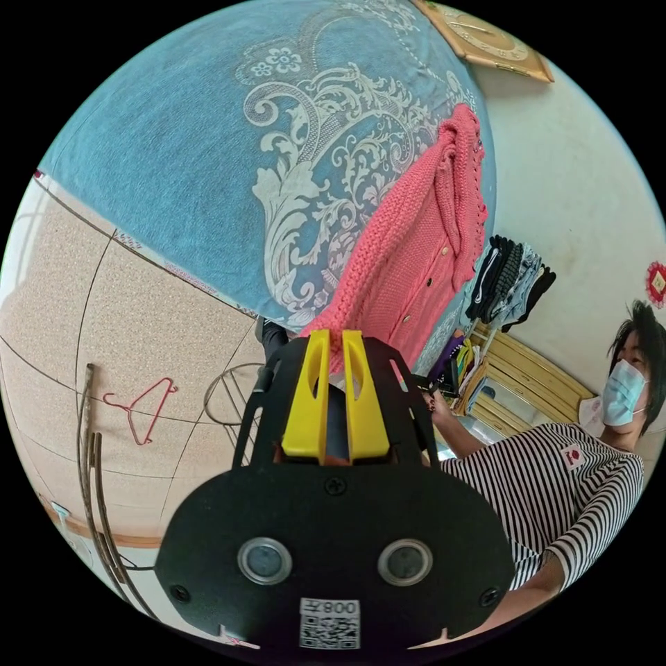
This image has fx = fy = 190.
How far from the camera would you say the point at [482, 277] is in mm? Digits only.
821

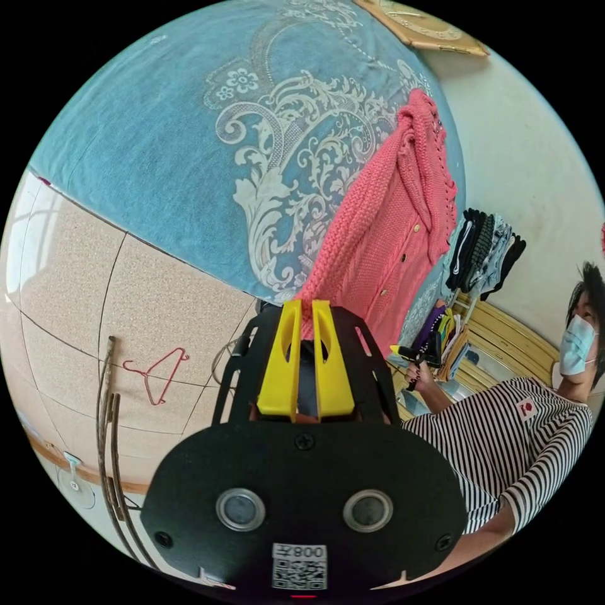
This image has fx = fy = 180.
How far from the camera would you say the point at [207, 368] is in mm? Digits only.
897

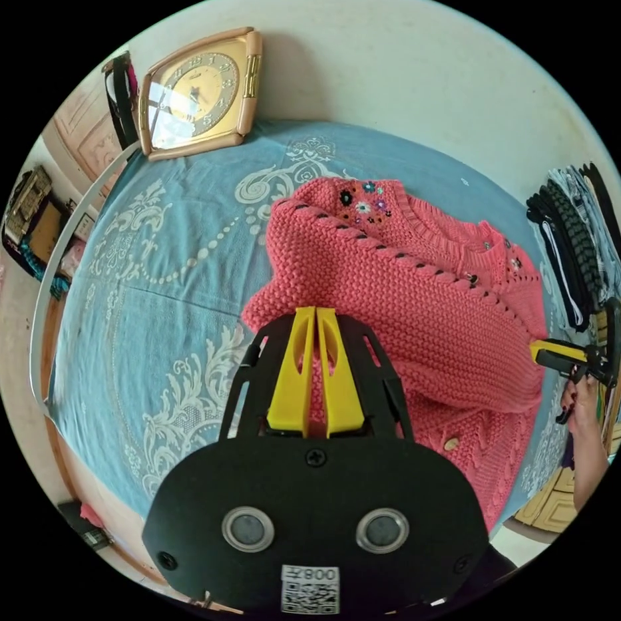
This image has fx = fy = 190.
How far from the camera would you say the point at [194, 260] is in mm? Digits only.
263

